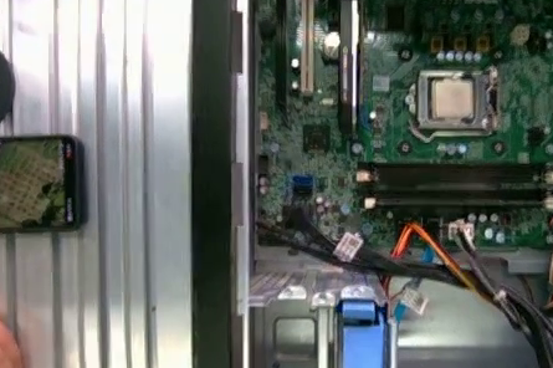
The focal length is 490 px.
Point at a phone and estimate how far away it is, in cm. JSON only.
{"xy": [10, 184], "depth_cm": 40.3}
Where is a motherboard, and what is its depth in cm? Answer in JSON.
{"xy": [408, 106], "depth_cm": 39.6}
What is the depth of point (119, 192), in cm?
41.4
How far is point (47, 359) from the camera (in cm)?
41.6
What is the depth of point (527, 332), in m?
0.334
